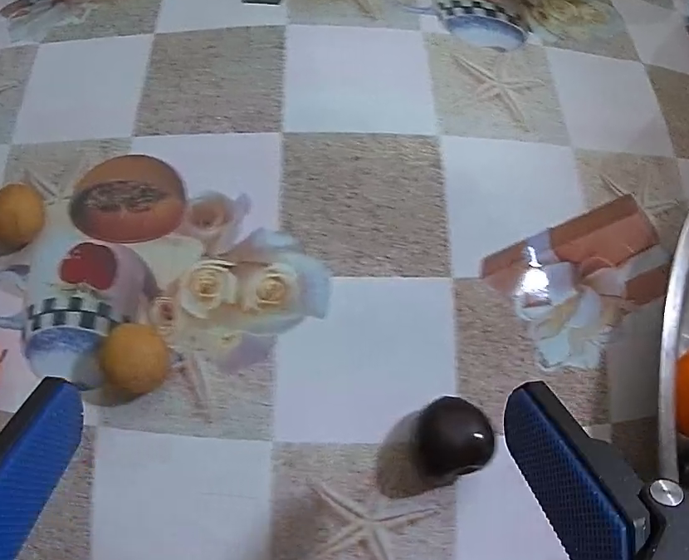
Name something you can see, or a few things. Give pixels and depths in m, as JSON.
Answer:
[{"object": "dark plum", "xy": [453, 437], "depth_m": 0.157}]

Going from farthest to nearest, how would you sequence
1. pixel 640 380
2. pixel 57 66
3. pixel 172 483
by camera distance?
pixel 57 66 > pixel 640 380 > pixel 172 483

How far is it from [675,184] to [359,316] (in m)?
0.17

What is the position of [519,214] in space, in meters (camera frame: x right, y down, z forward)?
(0.073, -0.026, 0.202)

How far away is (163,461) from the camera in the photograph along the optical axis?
0.17 meters

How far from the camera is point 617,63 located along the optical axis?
9.19 inches

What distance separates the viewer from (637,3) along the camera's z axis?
25.5 centimetres

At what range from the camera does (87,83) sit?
0.683 ft

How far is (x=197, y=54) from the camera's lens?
21.5 centimetres

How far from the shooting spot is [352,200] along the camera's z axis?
19.9 centimetres

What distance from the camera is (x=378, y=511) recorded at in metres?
0.17

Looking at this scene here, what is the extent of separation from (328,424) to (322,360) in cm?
2.3

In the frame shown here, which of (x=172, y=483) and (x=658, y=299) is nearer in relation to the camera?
(x=172, y=483)

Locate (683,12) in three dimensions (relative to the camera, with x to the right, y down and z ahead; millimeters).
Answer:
(243, -175, 260)

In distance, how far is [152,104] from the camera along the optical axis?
0.21 metres

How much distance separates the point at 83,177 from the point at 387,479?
0.569 feet

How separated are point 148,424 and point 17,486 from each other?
0.322 feet

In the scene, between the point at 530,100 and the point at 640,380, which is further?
the point at 530,100
